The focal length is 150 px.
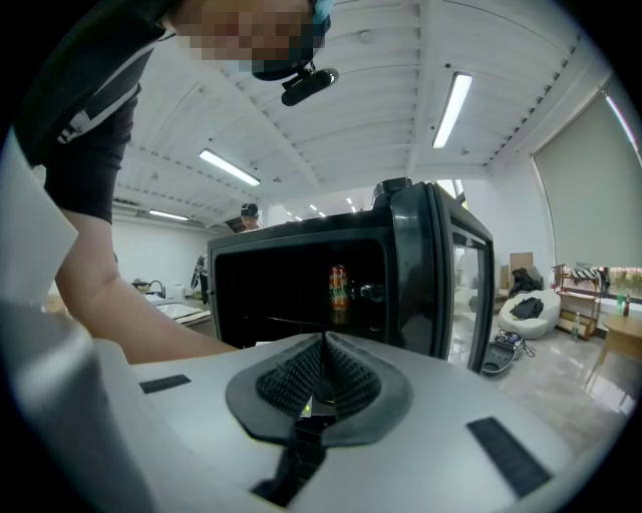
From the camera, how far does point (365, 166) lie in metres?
3.008

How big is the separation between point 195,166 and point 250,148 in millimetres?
1364

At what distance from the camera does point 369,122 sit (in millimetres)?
1826

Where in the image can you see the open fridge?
(291, 271)

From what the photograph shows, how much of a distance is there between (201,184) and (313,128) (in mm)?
2976

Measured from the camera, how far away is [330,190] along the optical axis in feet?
11.856

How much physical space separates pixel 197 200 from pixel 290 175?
2998 millimetres

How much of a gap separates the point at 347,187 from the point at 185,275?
589.8 centimetres

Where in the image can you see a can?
(338, 289)

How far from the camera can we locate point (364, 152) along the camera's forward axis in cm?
255.2

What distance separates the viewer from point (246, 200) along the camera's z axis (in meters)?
3.862

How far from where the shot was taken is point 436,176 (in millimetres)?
2775

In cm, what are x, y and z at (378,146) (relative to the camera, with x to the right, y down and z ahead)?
(102.0, -200.0, 236.2)

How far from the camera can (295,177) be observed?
335.8 cm

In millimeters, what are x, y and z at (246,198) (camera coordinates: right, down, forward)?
(-2173, -1577, 3856)

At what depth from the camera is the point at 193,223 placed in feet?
14.201

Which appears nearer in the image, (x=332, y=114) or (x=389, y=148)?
(x=332, y=114)

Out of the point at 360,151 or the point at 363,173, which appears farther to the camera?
the point at 363,173

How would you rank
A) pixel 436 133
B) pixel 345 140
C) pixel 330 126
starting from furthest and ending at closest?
pixel 345 140 > pixel 330 126 > pixel 436 133
